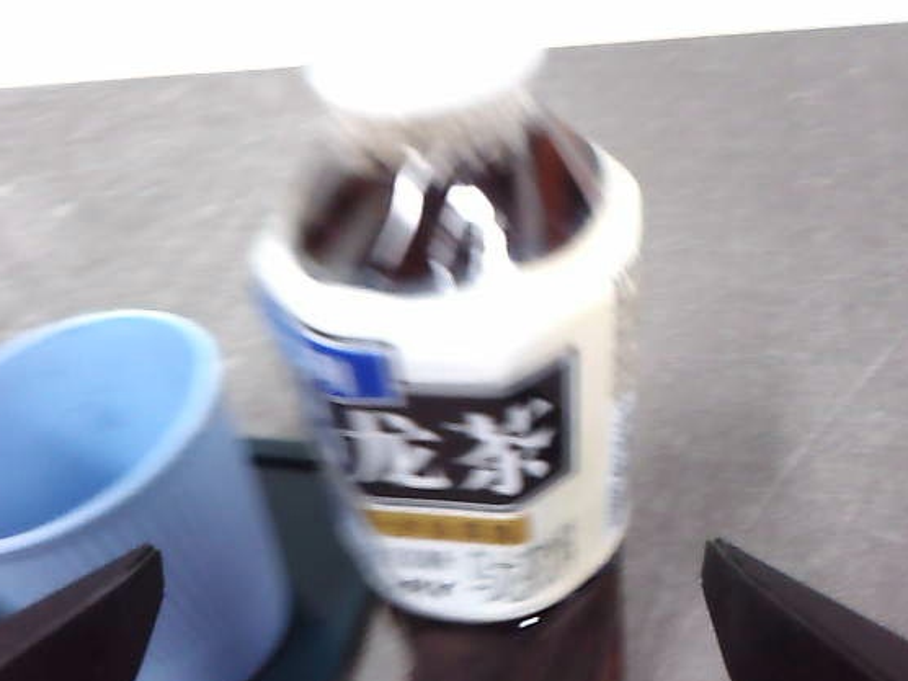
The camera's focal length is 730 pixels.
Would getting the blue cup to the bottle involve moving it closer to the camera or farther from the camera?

closer

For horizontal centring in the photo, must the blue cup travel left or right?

right

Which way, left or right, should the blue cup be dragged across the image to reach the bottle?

right

